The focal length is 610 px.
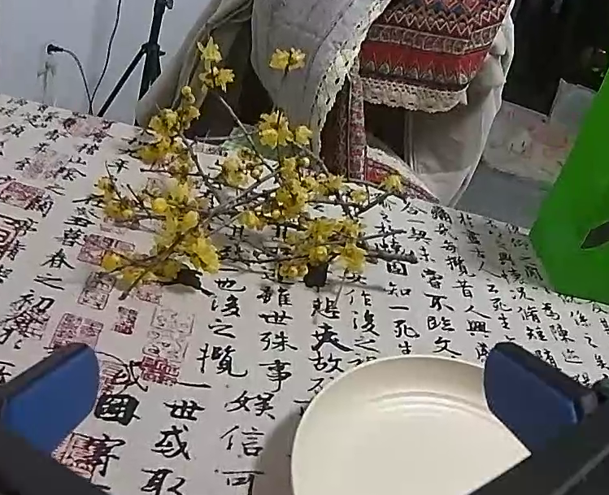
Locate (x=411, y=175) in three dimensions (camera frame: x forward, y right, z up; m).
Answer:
(1.090, 0.194, 0.130)

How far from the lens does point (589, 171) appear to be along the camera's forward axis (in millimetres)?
531

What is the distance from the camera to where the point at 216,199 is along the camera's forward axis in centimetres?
47.4

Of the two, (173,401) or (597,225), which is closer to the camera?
(173,401)

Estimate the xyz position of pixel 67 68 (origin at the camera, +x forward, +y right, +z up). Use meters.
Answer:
(1.566, -0.666, 0.494)

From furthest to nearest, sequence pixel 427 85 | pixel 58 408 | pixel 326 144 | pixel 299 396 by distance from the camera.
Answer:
1. pixel 427 85
2. pixel 326 144
3. pixel 299 396
4. pixel 58 408

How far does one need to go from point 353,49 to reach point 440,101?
9.11 inches

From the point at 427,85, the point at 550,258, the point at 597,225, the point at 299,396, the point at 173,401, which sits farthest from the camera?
the point at 427,85

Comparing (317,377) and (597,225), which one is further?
(597,225)

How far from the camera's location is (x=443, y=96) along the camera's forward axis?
1.023 meters

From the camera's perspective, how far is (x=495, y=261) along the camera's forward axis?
1.851 ft

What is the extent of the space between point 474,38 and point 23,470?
1.042 meters

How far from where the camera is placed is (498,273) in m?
0.546

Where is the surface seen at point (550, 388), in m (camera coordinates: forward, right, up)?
(0.107, 0.047, -0.028)

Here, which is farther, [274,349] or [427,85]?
[427,85]

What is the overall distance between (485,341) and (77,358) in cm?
38.3

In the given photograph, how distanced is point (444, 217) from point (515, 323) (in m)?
0.160

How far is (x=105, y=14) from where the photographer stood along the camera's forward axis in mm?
1620

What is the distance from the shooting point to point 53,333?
1.126 ft

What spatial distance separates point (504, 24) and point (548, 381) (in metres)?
1.097

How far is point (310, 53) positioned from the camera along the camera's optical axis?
87.8 centimetres

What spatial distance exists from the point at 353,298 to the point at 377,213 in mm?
144

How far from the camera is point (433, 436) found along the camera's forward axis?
35.9 centimetres
